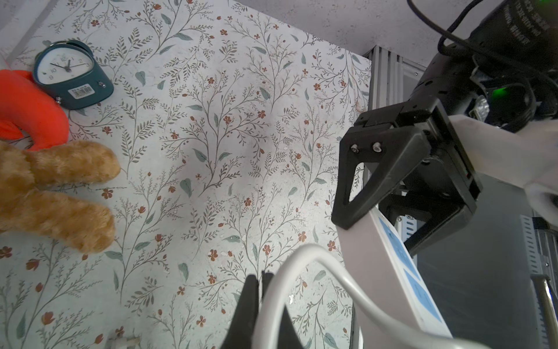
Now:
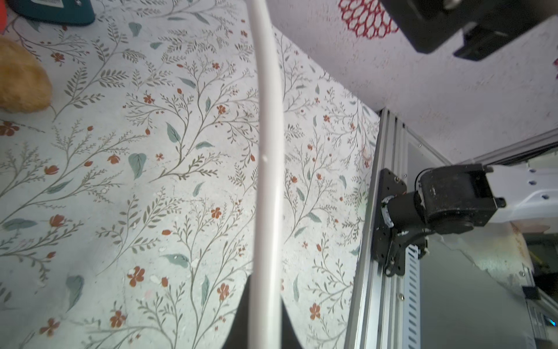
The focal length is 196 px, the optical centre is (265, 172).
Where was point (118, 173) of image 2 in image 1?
[178, 198]
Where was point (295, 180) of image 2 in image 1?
[299, 156]
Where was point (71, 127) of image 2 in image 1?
[138, 178]
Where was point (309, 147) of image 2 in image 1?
[306, 122]
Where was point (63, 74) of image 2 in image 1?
[116, 141]
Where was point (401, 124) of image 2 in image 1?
[395, 57]
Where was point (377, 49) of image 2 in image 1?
out of view
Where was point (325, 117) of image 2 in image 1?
[315, 86]
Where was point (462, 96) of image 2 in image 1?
[454, 11]
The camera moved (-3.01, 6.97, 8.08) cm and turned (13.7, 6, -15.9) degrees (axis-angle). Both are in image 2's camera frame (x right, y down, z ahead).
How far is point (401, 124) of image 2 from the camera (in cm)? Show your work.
In image 1: (395, 57)
Lens distortion: small, but non-square pixels can throw off triangulation
Depth by eye: about 56.5 cm
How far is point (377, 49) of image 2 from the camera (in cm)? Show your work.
In image 1: out of view, so can't triangulate
Depth by eye: about 48.0 cm
